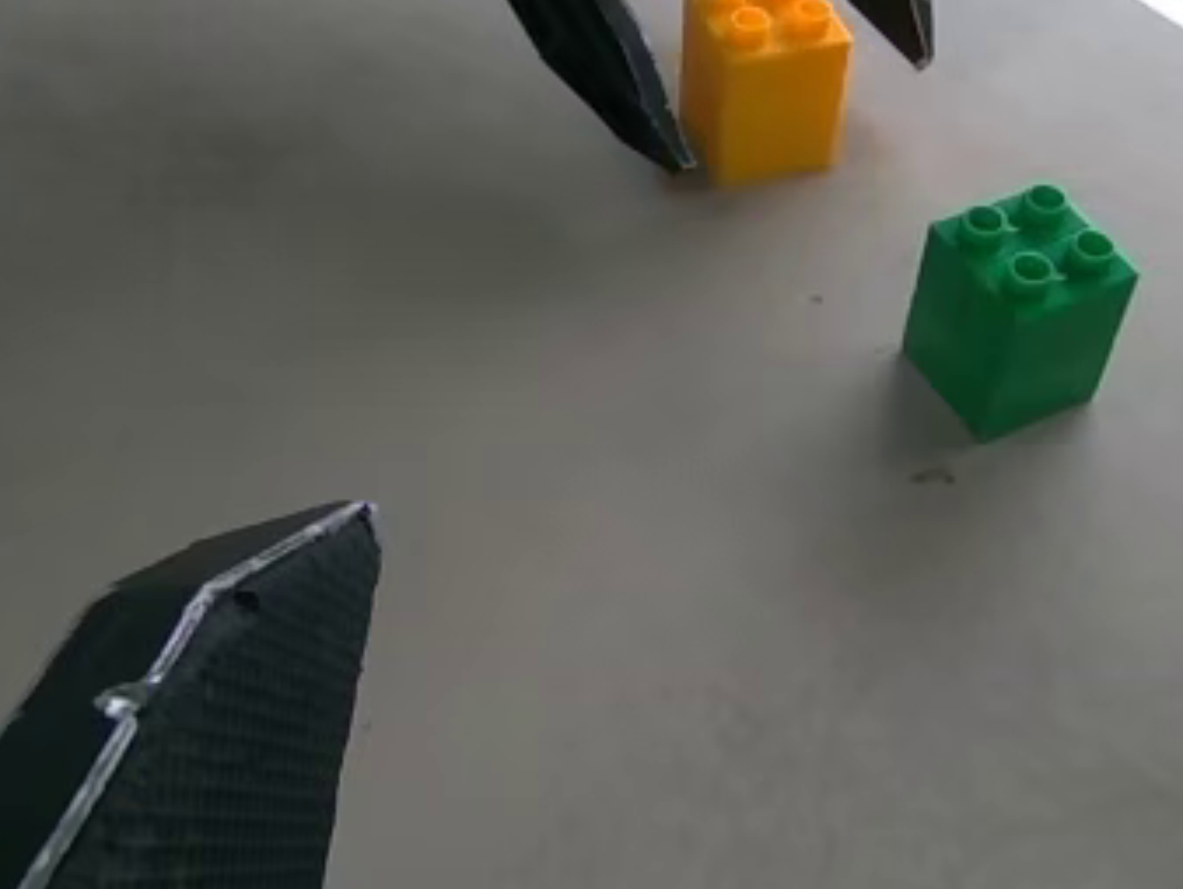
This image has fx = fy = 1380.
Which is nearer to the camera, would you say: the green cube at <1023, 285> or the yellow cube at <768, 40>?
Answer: the green cube
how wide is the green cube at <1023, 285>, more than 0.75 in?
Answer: yes
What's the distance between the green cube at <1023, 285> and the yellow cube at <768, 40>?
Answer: around 8.6 cm
